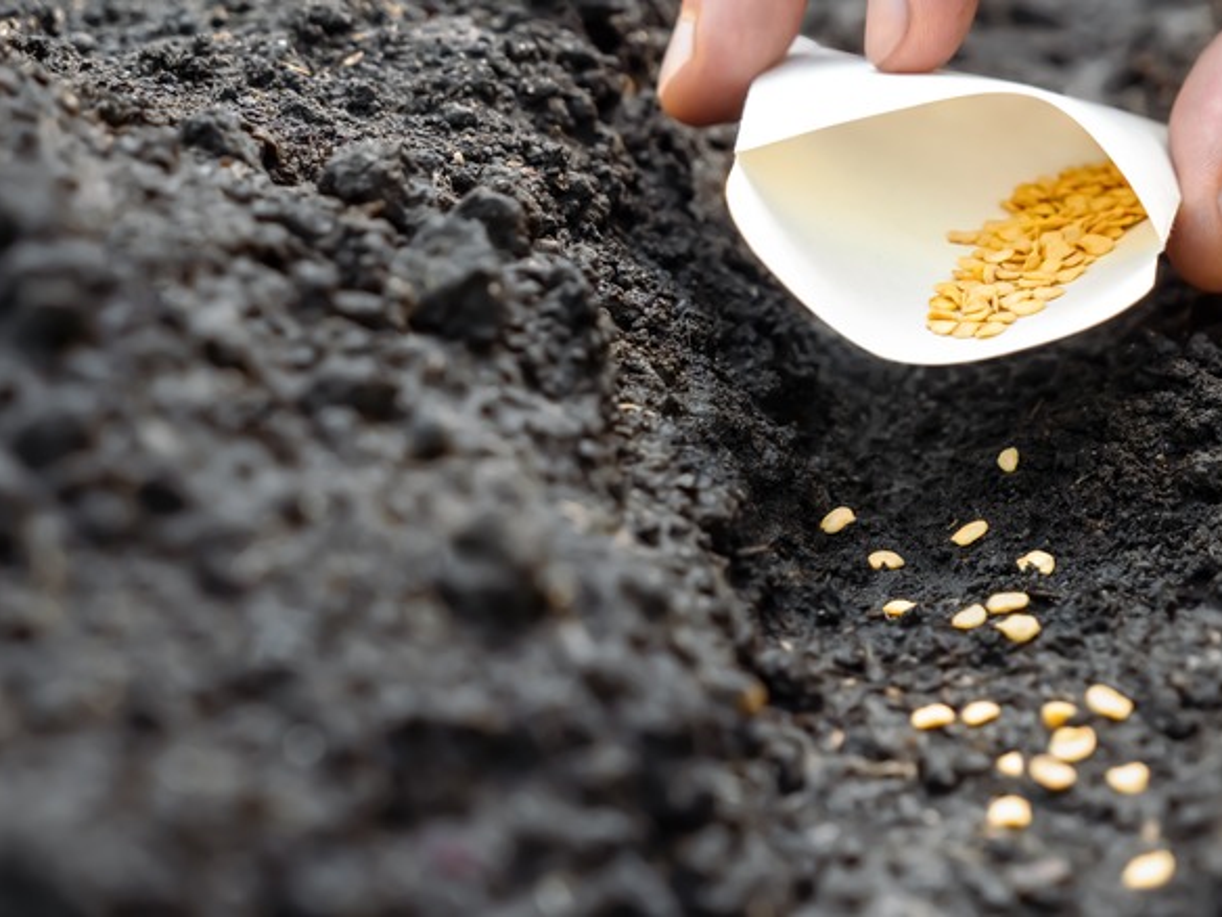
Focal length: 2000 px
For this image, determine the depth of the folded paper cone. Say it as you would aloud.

Twenty-six centimetres

